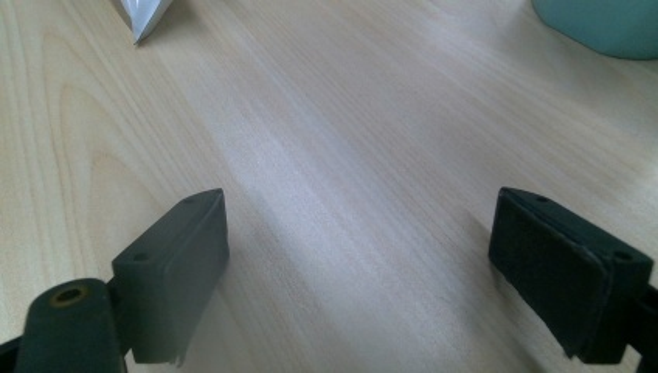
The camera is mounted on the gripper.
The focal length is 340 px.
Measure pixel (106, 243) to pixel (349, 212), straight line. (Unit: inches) The Euclidean distance from pixel (106, 243) to pixel (349, 212) measures 3.1 in.
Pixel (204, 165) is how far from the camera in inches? By my estimate, pixel (204, 165) is 4.7 in from the camera.
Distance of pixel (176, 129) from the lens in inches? Looking through the camera, pixel (176, 129) is about 5.0 in away.
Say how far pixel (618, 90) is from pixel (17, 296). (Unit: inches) The straight-line distance between pixel (618, 90) and pixel (17, 296) is 8.7 in.
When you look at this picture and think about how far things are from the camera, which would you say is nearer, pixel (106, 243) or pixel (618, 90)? Measured from the camera, the closer of pixel (106, 243) and pixel (618, 90) is pixel (106, 243).
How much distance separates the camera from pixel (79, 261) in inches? In camera coordinates, pixel (79, 261) has a depth of 4.1 in.
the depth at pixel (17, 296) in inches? Seen from the camera, pixel (17, 296) lies at a depth of 3.9 in.
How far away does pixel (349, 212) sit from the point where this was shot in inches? By my estimate, pixel (349, 212) is 4.3 in from the camera.
